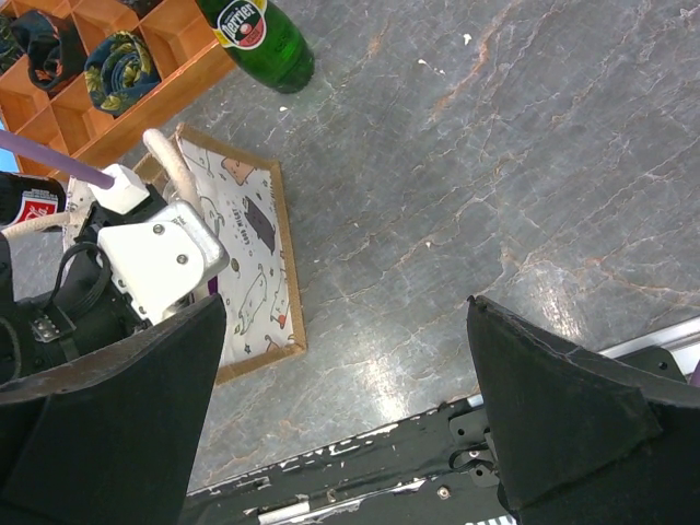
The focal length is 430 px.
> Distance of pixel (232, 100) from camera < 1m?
Yes
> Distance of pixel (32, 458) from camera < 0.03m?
No
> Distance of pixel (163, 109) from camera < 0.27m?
No
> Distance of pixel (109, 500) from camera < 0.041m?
No
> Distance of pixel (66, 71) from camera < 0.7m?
Yes
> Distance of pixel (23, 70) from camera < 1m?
Yes
